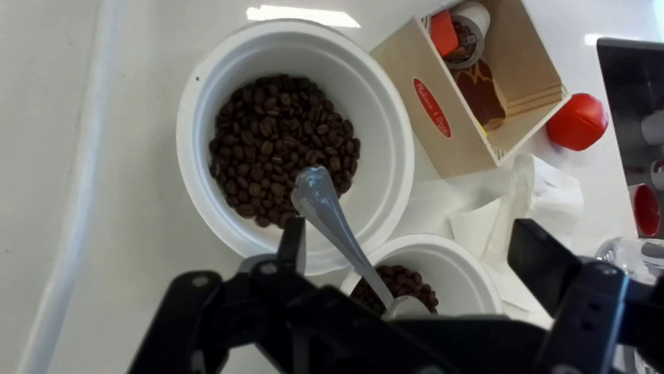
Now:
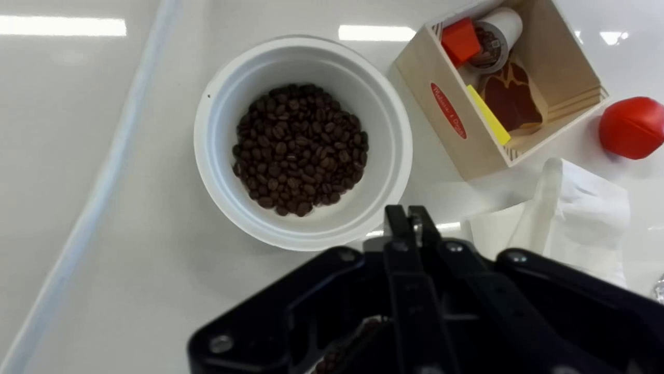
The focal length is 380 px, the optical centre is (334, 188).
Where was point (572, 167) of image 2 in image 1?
[539, 161]
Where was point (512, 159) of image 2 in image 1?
[500, 158]
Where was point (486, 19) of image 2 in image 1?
[462, 13]
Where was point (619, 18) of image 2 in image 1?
[555, 17]
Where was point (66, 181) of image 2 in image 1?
out of view
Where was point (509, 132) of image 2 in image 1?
[484, 128]
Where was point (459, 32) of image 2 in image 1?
[439, 26]
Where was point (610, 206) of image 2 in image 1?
[569, 197]
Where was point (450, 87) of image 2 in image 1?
[437, 83]
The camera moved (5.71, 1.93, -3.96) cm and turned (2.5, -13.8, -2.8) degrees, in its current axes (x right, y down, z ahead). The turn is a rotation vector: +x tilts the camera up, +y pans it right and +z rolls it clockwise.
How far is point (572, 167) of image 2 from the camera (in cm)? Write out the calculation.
Same point in image 1: (539, 161)
Lens distortion: small
With the camera's turn undone = (539, 161) rotated by (-2.5, 13.8, 2.8) degrees = (678, 189)
Parallax in x = 678 - 572 = 106 px
Pixels from centre = 678 - 334 = 344 px
Depth = (focal length * move right - pixels from centre * move ahead) / parallax = (380 * 5.71 - 344 * (-3.96)) / 106 = (2169.8 - (-1362.24)) / 106 = 3532.04 / 106 = 33.3 cm
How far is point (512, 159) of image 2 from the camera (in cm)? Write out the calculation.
Same point in image 1: (500, 158)
Lens distortion: small
With the camera's turn undone = (500, 158) rotated by (-2.5, 13.8, 2.8) degrees = (625, 183)
Parallax in x = 625 - 512 = 113 px
Pixels from centre = 625 - 334 = 291 px
Depth = (focal length * move right - pixels from centre * move ahead) / parallax = (380 * 5.71 - 291 * (-3.96)) / 113 = (2169.8 - (-1152.36)) / 113 = 3322.16 / 113 = 29.4 cm
